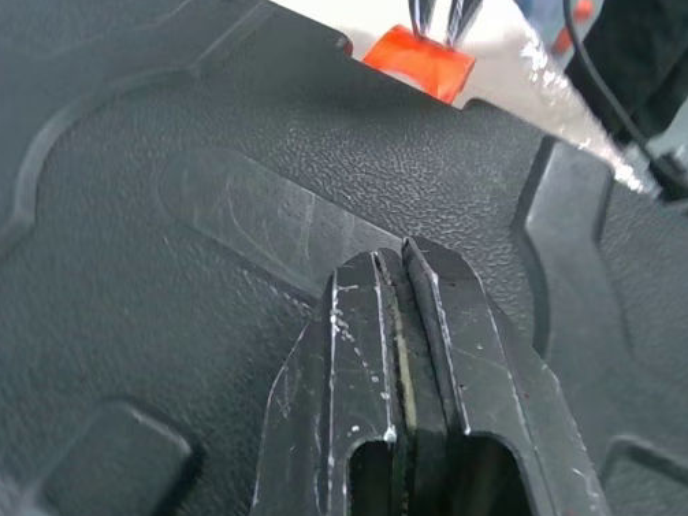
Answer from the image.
From the camera, how far is the spot at (683, 494)? No need to be exact. -> 4 inches
Need the farther of the spot at (322, 144) and the spot at (417, 448) from the camera. -> the spot at (322, 144)
Let me know the depth of the spot at (281, 86). No need to be exact. -> 6 inches
How far from the camera would you say the spot at (175, 479) is? No need to be exact. -> 3 inches
Relative to the camera, is the spot at (163, 483) farther off than the spot at (664, 366)? -> no
I need the actual distance from the spot at (163, 483) to the spot at (281, 86), not the on-screen one. No need to be exact. -> 4 inches
Q: distance between the spot at (175, 479) and the spot at (417, 448)? No need to be exact. -> 2 inches
